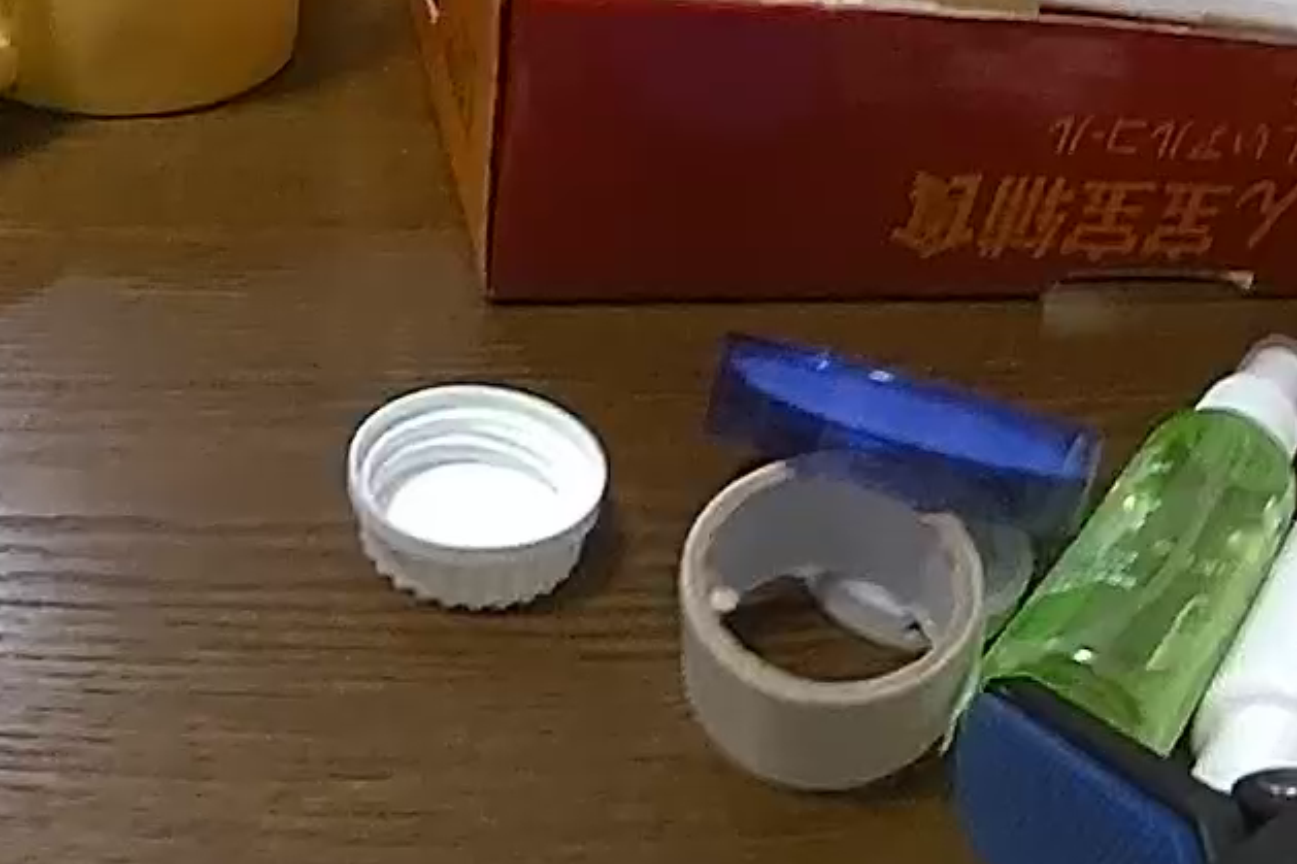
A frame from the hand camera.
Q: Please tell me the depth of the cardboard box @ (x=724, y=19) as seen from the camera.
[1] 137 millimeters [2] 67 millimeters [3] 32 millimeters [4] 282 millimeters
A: 4
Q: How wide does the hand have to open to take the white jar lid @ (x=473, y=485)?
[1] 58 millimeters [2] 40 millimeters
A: 2
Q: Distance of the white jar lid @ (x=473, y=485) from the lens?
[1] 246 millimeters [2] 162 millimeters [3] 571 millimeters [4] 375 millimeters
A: 1
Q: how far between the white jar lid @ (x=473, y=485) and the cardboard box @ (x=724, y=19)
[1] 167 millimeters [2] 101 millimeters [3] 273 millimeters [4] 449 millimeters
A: 2
